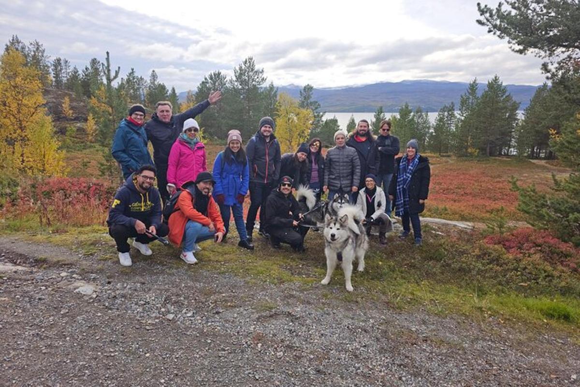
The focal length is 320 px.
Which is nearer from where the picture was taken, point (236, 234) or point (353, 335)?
point (353, 335)

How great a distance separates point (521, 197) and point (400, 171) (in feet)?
11.4

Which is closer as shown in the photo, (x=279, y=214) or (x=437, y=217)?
(x=279, y=214)

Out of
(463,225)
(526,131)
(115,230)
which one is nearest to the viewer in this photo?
(115,230)

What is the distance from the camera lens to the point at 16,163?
593 inches

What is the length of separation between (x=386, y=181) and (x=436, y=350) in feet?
15.1

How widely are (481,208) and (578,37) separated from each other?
29.0ft

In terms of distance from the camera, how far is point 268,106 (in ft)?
136

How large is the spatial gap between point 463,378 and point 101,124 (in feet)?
97.9

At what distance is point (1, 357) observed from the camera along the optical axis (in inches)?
117

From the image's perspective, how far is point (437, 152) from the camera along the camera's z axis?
157ft

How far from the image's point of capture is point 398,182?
7.31 meters

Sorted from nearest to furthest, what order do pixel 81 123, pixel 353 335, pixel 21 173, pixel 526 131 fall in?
pixel 353 335, pixel 21 173, pixel 526 131, pixel 81 123

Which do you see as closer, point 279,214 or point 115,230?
point 115,230

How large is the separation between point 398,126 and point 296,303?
4205 cm

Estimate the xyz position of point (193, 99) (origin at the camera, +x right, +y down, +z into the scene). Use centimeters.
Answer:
(-1684, -1625, 5619)

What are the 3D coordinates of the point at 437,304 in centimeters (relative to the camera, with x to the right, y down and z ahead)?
(220, 166, 483)

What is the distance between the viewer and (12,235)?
21.2 ft

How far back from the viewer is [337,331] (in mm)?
3896

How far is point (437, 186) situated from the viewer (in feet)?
74.6

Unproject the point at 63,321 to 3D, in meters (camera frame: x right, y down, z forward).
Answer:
(-2.53, 1.43, 3.61)

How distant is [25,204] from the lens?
28.4 ft

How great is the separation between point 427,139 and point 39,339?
168 feet
